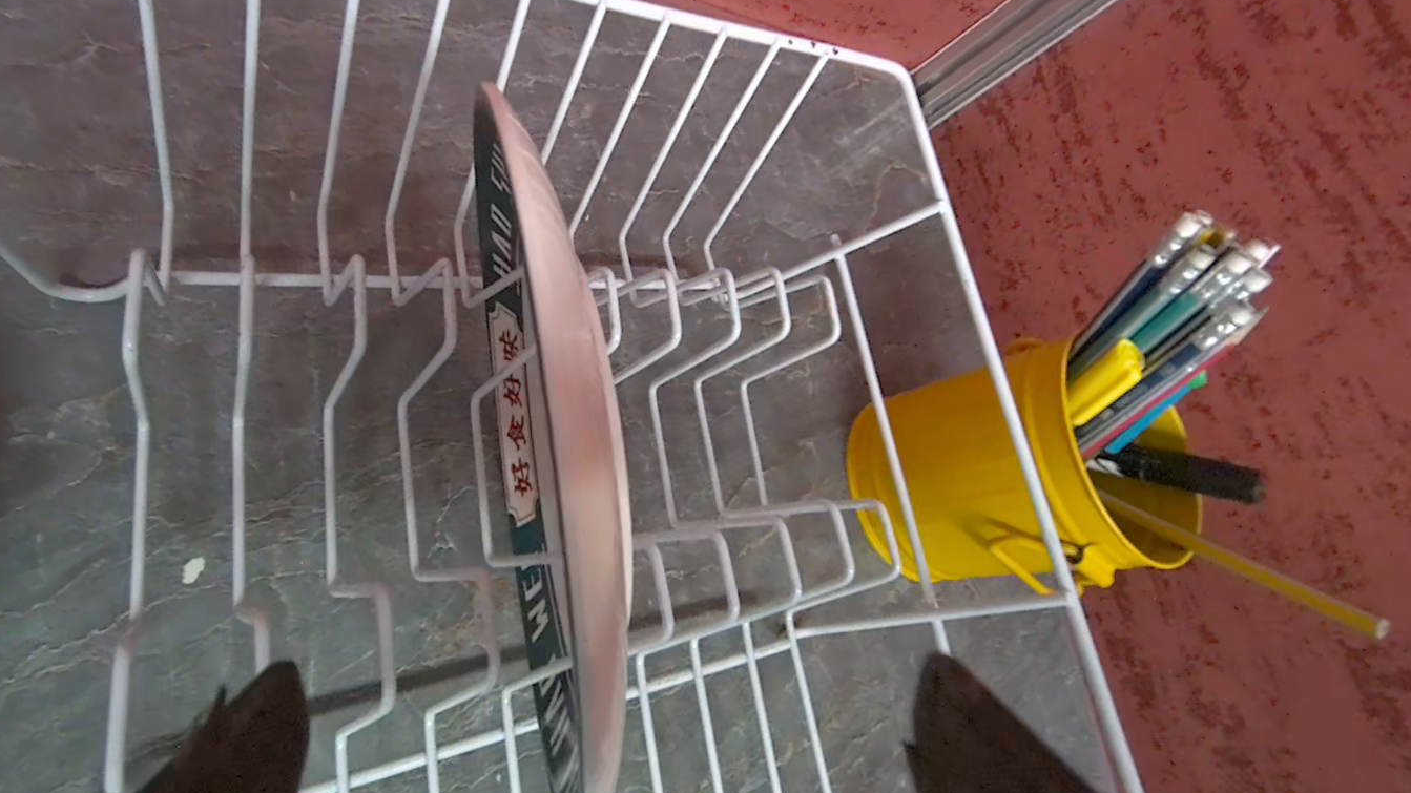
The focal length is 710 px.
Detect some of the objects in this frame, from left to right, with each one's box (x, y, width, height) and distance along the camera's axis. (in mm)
yellow bucket: [847, 342, 355, 252], 308 mm
pencil: [1068, 238, 155, 137], 253 mm
pencil: [1070, 211, 143, 163], 254 mm
pencil: [1077, 305, 186, 152], 252 mm
pencil: [1132, 247, 125, 104], 250 mm

